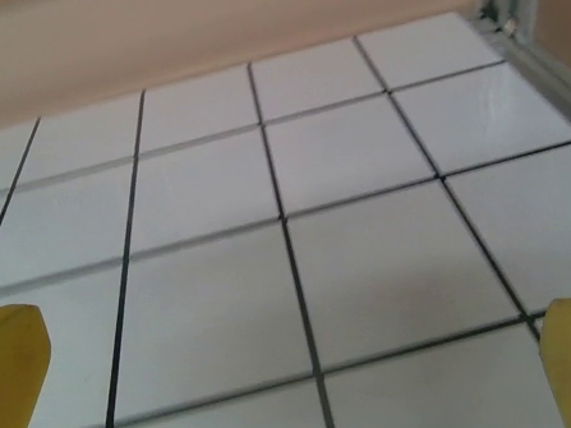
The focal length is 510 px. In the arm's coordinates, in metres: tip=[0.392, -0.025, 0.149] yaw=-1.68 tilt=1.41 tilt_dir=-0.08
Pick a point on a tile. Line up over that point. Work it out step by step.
Tile: pixel (212, 323)
Going straight down, the gripper lands: below the picture
Error right in the picture: about -0.067 m
Error up in the picture: about 0.102 m
Picture right, in the arm's axes = (cos(yaw), sin(yaw)) = (cos(-1.68), sin(-1.68)) = (-0.109, -0.994)
Picture up, in the arm's axes = (-sin(yaw), cos(yaw)) = (0.994, -0.109)
Move = error right * picture right + error up * picture up = -0.067 * (-0.109, -0.994) + 0.102 * (0.994, -0.109) = (0.109, 0.055) m
Target = tip + move = (0.392, -0.025) + (0.109, 0.055) = (0.501, 0.030) m
Distance to move = sqrt(0.109^2 + 0.055^2) = 0.122 m
Lined up before moving (within 0.02 m)? 0.122 >= 0.02, so no
